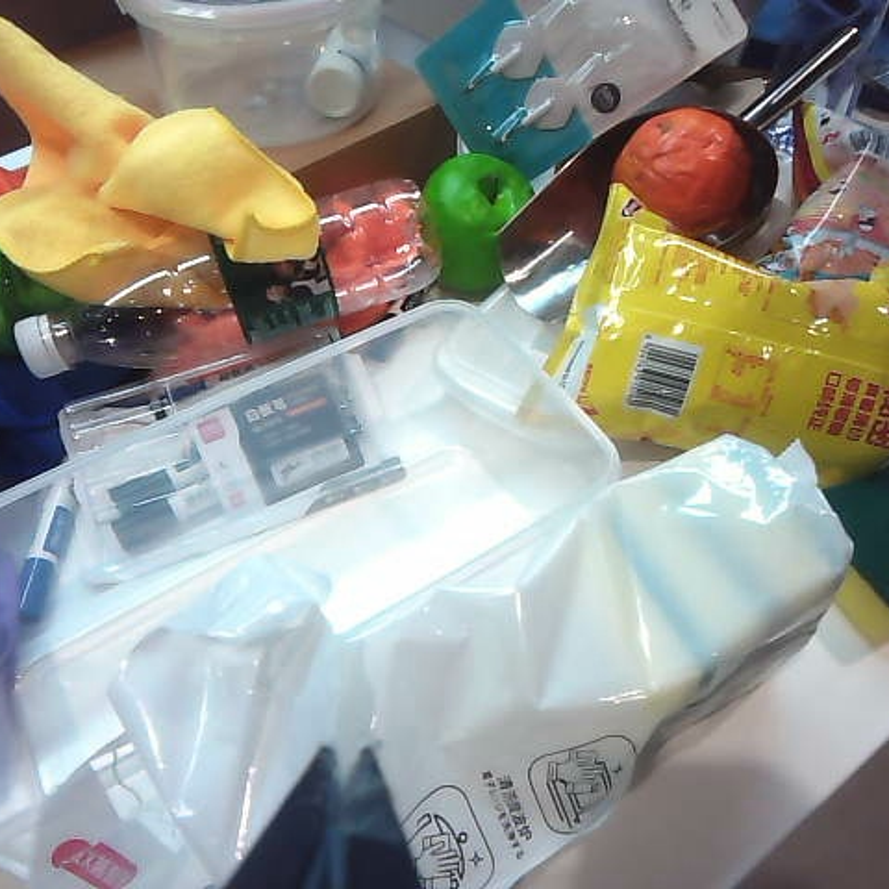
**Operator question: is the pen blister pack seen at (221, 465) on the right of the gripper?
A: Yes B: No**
B

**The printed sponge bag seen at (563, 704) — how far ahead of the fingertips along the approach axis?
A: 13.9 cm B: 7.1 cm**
A

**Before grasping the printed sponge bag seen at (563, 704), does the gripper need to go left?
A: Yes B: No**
B

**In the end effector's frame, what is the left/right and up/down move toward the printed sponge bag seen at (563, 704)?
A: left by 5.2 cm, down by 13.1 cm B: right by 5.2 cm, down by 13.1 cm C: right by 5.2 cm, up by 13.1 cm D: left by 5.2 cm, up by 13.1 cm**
B

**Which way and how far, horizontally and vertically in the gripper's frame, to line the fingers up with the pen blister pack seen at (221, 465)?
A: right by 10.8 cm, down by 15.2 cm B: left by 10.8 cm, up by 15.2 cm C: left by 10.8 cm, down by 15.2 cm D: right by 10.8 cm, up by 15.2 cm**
C

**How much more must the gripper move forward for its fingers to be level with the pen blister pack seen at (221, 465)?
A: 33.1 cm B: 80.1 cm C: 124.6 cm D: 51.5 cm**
A

